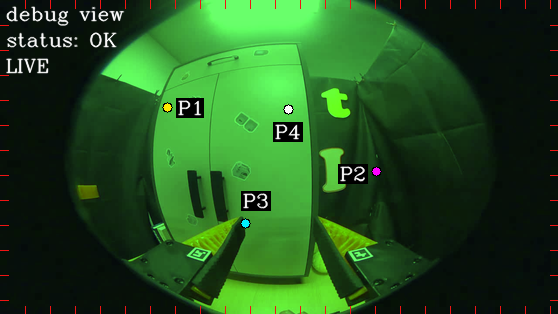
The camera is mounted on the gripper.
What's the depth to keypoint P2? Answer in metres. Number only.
0.785

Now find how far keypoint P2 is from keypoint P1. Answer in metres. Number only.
1.177

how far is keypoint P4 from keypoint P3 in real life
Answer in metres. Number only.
0.345

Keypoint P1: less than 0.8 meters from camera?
yes

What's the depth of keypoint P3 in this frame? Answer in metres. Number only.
0.322

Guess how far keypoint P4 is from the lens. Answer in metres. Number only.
0.318

